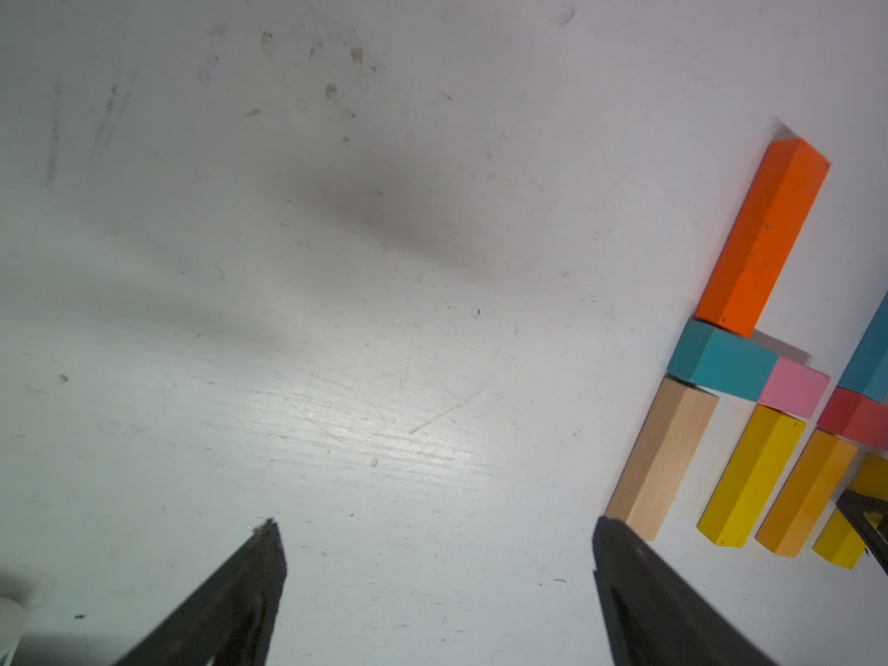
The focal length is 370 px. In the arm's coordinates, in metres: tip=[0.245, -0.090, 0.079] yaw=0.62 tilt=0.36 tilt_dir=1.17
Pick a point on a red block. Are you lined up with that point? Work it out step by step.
Red block: pixel (856, 417)
Spot straight below the gripper: (396, 408)
Error right in the picture ≈ 0.313 m
Error up in the picture ≈ -0.052 m
Picture right, in the arm's axes = (cos(yaw), sin(yaw)) = (cos(0.62), sin(0.62)) = (0.814, 0.581)
Picture up, in the arm's axes = (-sin(yaw), cos(yaw)) = (-0.581, 0.814)
Move = error right · picture right + error up · picture up = 0.313 · (0.814, 0.581) + (-0.052) · (-0.581, 0.814) = (0.285, 0.140) m
Goal = tip + move = (0.245, -0.090) + (0.285, 0.140) = (0.530, 0.050) m
Distance to move = √(0.285² + 0.140²) = 0.318 m
Lined up (within 0.02 m)? 0.318 ≥ 0.02, so no
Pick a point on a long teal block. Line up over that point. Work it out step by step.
Long teal block: pixel (715, 362)
Spot straight below the gripper: (396, 408)
Error right in the picture ≈ 0.163 m
Error up in the picture ≈ 0.005 m
Picture right, in the arm's axes = (cos(yaw), sin(yaw)) = (cos(0.62), sin(0.62)) = (0.814, 0.581)
Picture up, in the arm's axes = (-sin(yaw), cos(yaw)) = (-0.581, 0.814)
Move = error right · picture right + error up · picture up = 0.163 · (0.814, 0.581) + 0.005 · (-0.581, 0.814) = (0.130, 0.099) m
Goal = tip + move = (0.245, -0.090) + (0.130, 0.099) = (0.375, 0.009) m
Distance to move = √(0.130² + 0.099²) = 0.163 m
Lined up to begin with (within 0.02 m)? 0.163 ≥ 0.02, so no
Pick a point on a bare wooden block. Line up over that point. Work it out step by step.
Bare wooden block: pixel (682, 408)
Spot straight below the gripper: (396, 408)
Error right in the picture ≈ 0.148 m
Error up in the picture ≈ -0.018 m
Picture right, in the arm's axes = (cos(yaw), sin(yaw)) = (cos(0.62), sin(0.62)) = (0.814, 0.581)
Picture up, in the arm's axes = (-sin(yaw), cos(yaw)) = (-0.581, 0.814)
Move = error right · picture right + error up · picture up = 0.148 · (0.814, 0.581) + (-0.018) · (-0.581, 0.814) = (0.131, 0.071) m
Goal = tip + move = (0.245, -0.090) + (0.131, 0.071) = (0.376, -0.019) m
Distance to move = √(0.131² + 0.071²) = 0.149 m
Lined up to begin with (within 0.02 m)? 0.149 ≥ 0.02, so no
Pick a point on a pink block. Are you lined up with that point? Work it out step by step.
Pink block: pixel (793, 392)
Spot straight below the gripper: (396, 408)
Error right in the picture ≈ 0.237 m
Error up in the picture ≈ -0.023 m, after correcting for the viewing angle (in raw pixels, the point is above the landing spot)
Picture right, in the arm's axes = (cos(yaw), sin(yaw)) = (cos(0.62), sin(0.62)) = (0.814, 0.581)
Picture up, in the arm's axes = (-sin(yaw), cos(yaw)) = (-0.581, 0.814)
Move = error right · picture right + error up · picture up = 0.237 · (0.814, 0.581) + (-0.023) · (-0.581, 0.814) = (0.206, 0.119) m
Goal = tip + move = (0.245, -0.090) + (0.206, 0.119) = (0.451, 0.029) m
Distance to move = √(0.206² + 0.119²) = 0.238 m
Lined up (within 0.02 m)? 0.238 ≥ 0.02, so no
